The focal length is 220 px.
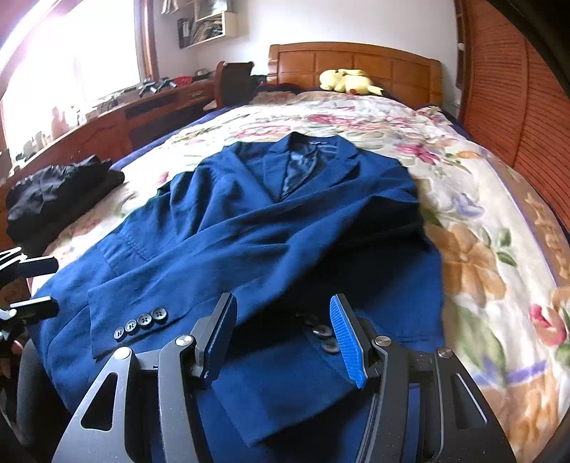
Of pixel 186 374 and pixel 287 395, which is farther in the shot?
pixel 287 395

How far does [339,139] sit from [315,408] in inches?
20.30

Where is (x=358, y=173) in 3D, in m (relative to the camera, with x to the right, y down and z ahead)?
(0.140, -0.129, 0.380)

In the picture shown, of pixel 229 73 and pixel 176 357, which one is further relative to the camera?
pixel 229 73

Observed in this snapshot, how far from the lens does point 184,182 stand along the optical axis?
0.345 metres

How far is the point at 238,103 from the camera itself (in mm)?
1172

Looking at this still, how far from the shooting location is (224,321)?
3.58 inches

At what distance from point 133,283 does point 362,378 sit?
20.7 cm

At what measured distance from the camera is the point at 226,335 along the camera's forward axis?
0.089 m

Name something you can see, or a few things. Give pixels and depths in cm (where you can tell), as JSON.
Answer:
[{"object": "yellow plush toy", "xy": [345, 80], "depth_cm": 114.7}, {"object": "black garment", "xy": [53, 196]}, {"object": "desk", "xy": [107, 121]}, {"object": "floral bedspread", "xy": [463, 221], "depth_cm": 30.0}, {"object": "wooden headboard", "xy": [356, 61], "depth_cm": 113.7}]

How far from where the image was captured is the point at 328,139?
19.63 inches

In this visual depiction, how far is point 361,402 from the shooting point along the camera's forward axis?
0.120m

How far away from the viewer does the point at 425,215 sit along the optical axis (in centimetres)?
30.1

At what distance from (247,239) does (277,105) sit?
1231mm

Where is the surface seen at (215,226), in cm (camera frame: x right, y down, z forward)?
(-7.1, -1.8, 22.7)

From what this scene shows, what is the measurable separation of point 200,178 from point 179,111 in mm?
1308

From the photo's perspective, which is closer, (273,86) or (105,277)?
(105,277)

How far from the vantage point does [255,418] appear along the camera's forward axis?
10.9 cm
